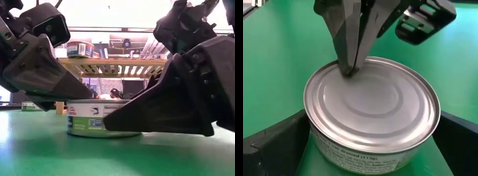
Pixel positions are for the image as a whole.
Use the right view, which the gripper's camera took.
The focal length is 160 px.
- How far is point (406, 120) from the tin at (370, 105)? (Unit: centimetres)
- 2.2 cm
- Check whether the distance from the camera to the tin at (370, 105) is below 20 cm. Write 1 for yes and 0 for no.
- 1
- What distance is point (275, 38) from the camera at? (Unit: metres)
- 0.221 m
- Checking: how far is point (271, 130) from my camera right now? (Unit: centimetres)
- 7.3 cm
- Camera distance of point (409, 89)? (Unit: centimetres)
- 11.0 cm
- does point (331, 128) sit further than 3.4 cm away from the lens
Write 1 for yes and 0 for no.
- 1
